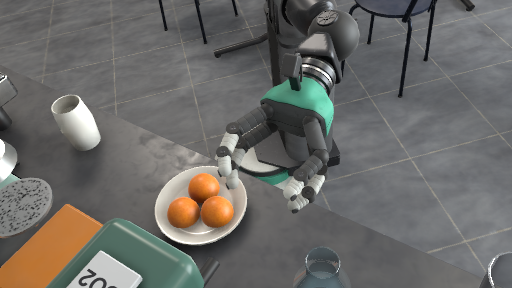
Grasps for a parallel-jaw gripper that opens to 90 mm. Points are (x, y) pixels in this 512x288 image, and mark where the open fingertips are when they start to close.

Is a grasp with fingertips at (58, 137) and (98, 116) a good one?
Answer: No

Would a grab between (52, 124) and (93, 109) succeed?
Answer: Yes

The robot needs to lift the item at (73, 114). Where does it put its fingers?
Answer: [[51, 126], [92, 106]]

